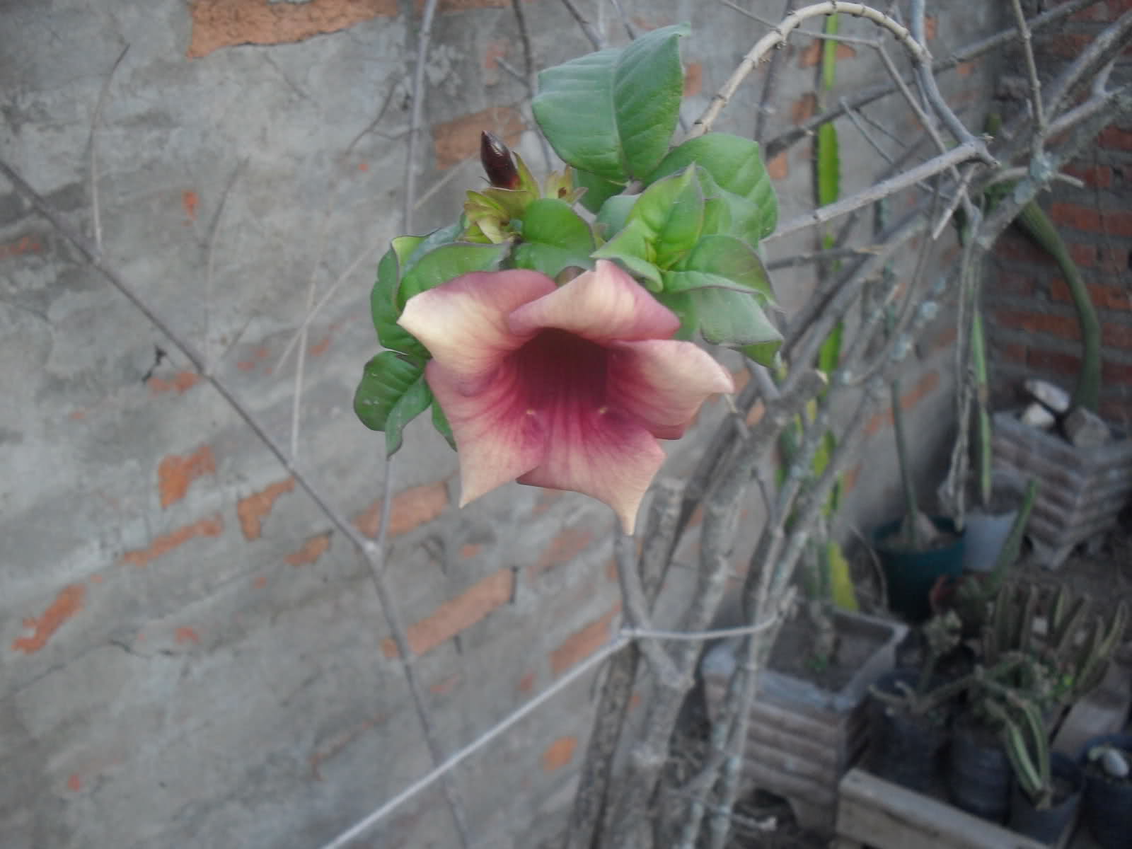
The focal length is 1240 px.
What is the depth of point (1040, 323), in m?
2.486
